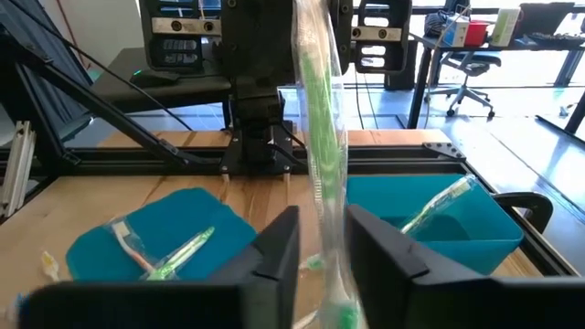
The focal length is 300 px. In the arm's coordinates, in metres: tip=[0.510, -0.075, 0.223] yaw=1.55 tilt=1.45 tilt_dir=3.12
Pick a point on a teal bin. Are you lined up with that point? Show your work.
Teal bin: pixel (472, 232)
Going straight down, the gripper lands at: (327, 214)
Error right in the picture ≈ 0.222 m
Error up in the picture ≈ 0.224 m (measured parallel to the ground, though from here the point appears below the landing spot)
Picture right, in the arm's axes = (cos(yaw), sin(yaw)) = (cos(1.55), sin(1.55)) = (0.021, 1.000)
Picture up, in the arm's axes = (-sin(yaw), cos(yaw)) = (-1.000, 0.021)
Move = error right × picture right + error up × picture up = 0.222 × (0.021, 1.000) + 0.224 × (-1.000, 0.021) = (-0.219, 0.227) m
New position = tip + move = (0.510, -0.075) + (-0.219, 0.227) = (0.291, 0.152) m
Distance to move = √((-0.219)² + 0.227²) = 0.315 m
Lined up (within 0.02 m)? 0.315 ≥ 0.02, so no
